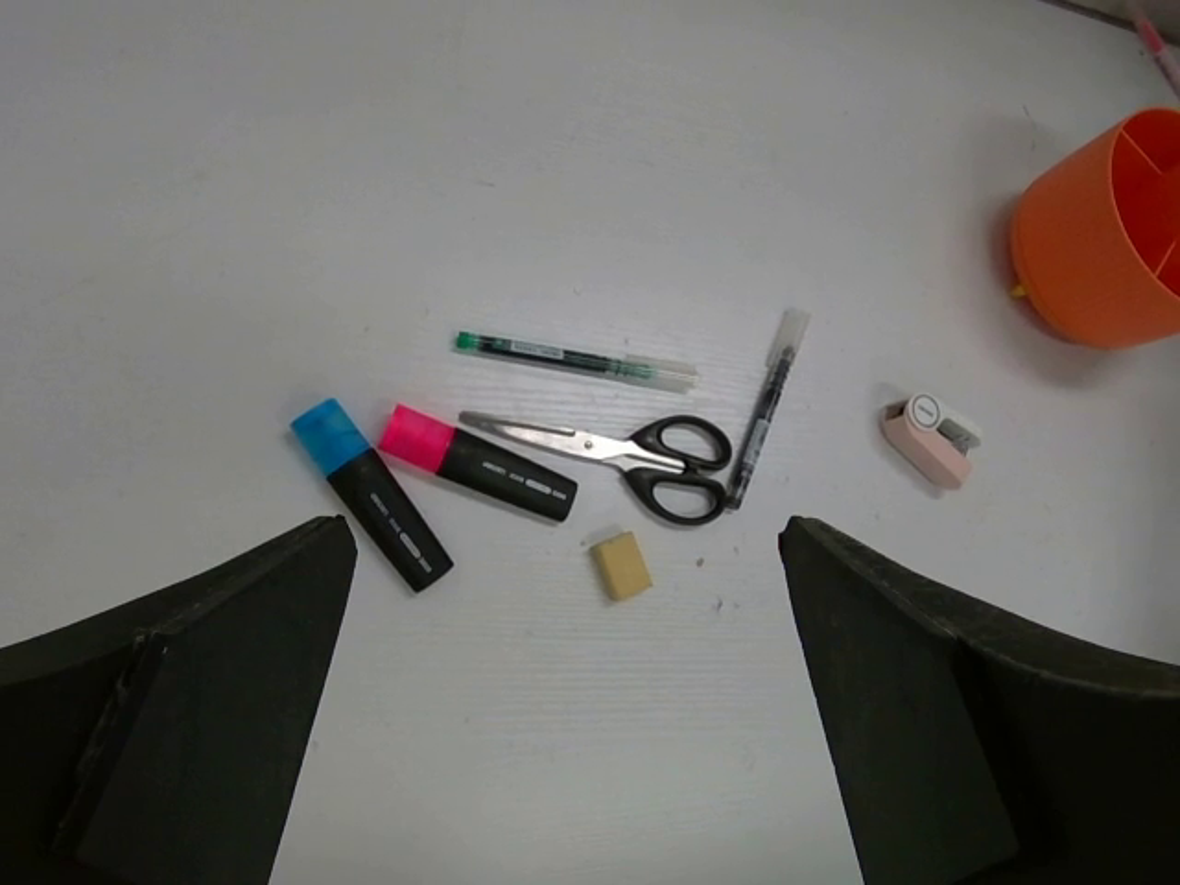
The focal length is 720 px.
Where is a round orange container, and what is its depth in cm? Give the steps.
Location: (1096, 225)
Edges: (1095, 139), (1095, 345)
Apparent span = 345 - 139 = 206 px
Actual span ~ 13.7 cm
Depth = focal length * actual span / apparent span = 720 * 13.7 / 206 = 47.9 cm
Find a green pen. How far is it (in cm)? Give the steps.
Location: (670, 377)
Edges: (456, 340), (696, 380)
Apparent span = sqrt((696 - 456)**2 + (380 - 340)**2) = 243 px
Actual span ~ 14.1 cm
Depth = focal length * actual span / apparent span = 720 * 14.1 / 243 = 41.8 cm
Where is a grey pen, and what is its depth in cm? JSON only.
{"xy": [793, 327], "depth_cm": 46.4}
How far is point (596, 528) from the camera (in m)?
0.397
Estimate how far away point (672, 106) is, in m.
0.472
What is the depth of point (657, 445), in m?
0.412
